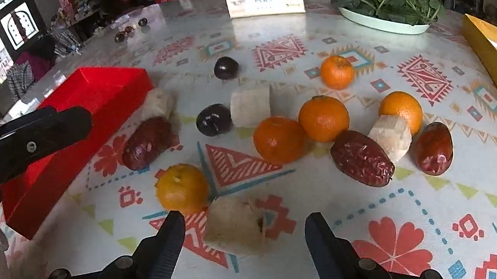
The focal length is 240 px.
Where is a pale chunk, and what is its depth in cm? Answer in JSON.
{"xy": [238, 227], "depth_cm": 10.5}
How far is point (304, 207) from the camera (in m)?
0.14
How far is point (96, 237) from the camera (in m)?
0.15
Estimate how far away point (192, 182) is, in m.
0.14
